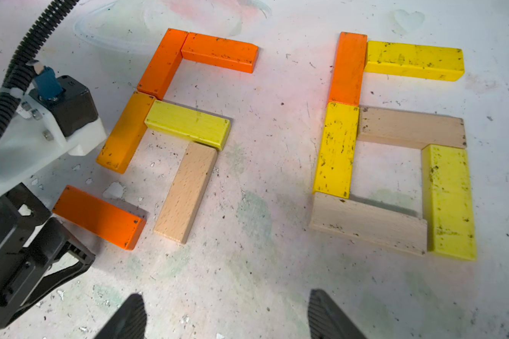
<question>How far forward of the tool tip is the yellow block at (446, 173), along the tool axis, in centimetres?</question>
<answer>13.3</answer>
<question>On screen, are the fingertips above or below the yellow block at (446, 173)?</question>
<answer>below</answer>
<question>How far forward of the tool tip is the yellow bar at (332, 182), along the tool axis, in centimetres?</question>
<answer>13.5</answer>
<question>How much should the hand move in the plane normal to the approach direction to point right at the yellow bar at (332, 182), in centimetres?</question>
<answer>9.9 to the right, 3.6 down</answer>
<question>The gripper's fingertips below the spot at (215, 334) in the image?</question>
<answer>no</answer>
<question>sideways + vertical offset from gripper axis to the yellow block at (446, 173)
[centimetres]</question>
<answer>19.5 to the right, 2.5 down</answer>
